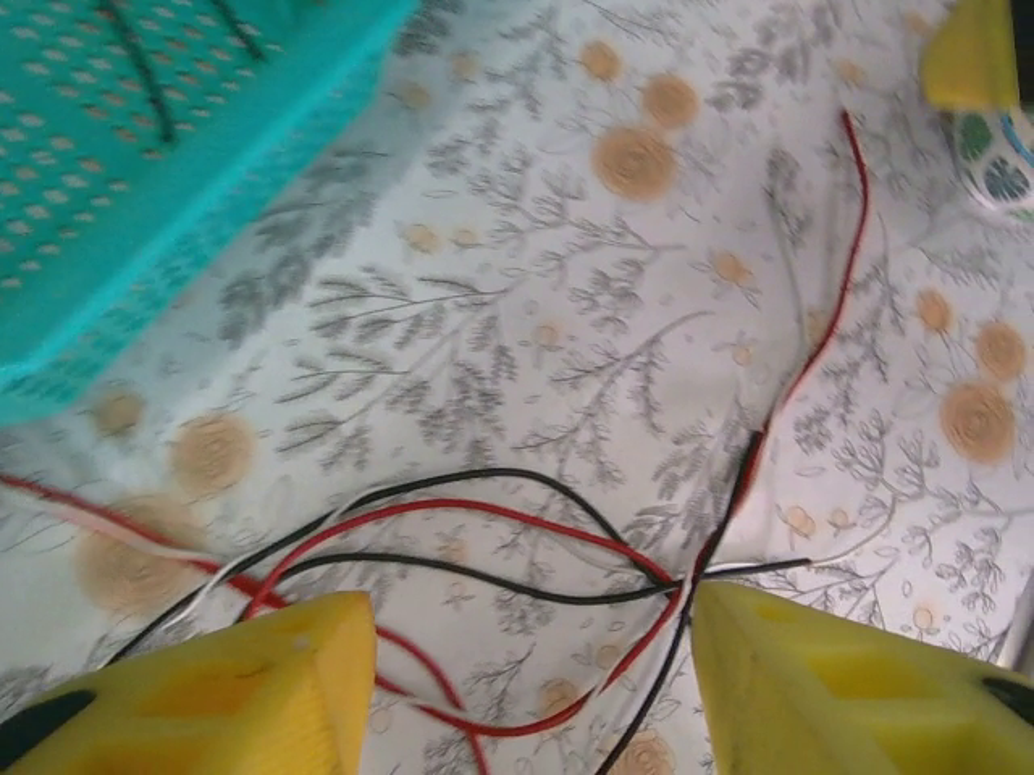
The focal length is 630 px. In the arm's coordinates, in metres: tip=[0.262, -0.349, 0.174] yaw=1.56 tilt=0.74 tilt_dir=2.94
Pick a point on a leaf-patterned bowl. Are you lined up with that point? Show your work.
Leaf-patterned bowl: at (992, 144)
Spot straight below the gripper: (464, 588)
Gap right in the picture ≈ 0.228 m
Gap up in the picture ≈ 0.184 m
Picture right, in the arm's axes = (cos(yaw), sin(yaw)) = (cos(1.56), sin(1.56)) = (0.011, 1.000)
Picture up, in the arm's axes = (-sin(yaw), cos(yaw)) = (-1.000, 0.011)
Move = gap right · picture right + gap up · picture up = 0.228 · (0.011, 1.000) + 0.184 · (-1.000, 0.011) = (-0.181, 0.230) m
Target = tip + move = (0.262, -0.349) + (-0.181, 0.230) = (0.081, -0.119) m
Length of the move = √((-0.181)² + 0.230²) = 0.293 m
Lined up (within 0.02 m)? 0.293 ≥ 0.02, so no
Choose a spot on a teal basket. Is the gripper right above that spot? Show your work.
Teal basket: at (159, 120)
Spot straight below the gripper: (464, 588)
Gap right in the picture ≈ -0.130 m
Gap up in the picture ≈ 0.187 m
Picture right, in the arm's axes = (cos(yaw), sin(yaw)) = (cos(1.56), sin(1.56)) = (0.011, 1.000)
Picture up, in the arm's axes = (-sin(yaw), cos(yaw)) = (-1.000, 0.011)
Move = gap right · picture right + gap up · picture up = -0.130 · (0.011, 1.000) + 0.187 · (-1.000, 0.011) = (-0.188, -0.128) m
Target = tip + move = (0.262, -0.349) + (-0.188, -0.128) = (0.074, -0.477) m
Length of the move = √((-0.188)² + (-0.128)²) = 0.227 m
Lined up (within 0.02 m)? 0.227 ≥ 0.02, so no
